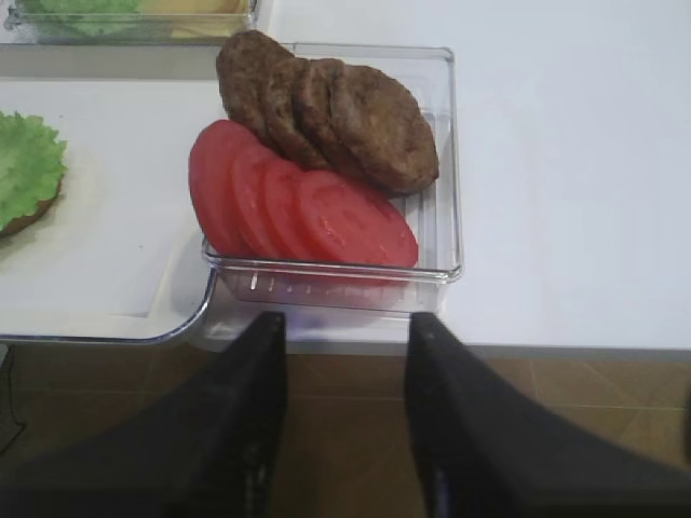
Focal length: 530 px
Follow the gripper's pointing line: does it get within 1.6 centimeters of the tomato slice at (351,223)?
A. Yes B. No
B
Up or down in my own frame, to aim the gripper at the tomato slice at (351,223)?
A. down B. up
A
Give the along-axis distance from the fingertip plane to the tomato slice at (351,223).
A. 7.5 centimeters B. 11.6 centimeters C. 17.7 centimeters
C
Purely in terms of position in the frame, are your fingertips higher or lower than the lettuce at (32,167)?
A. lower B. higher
A
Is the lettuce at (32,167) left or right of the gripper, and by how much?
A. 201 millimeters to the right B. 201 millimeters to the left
B
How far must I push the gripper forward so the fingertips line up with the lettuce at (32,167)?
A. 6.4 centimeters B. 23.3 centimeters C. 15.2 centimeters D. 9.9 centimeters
B
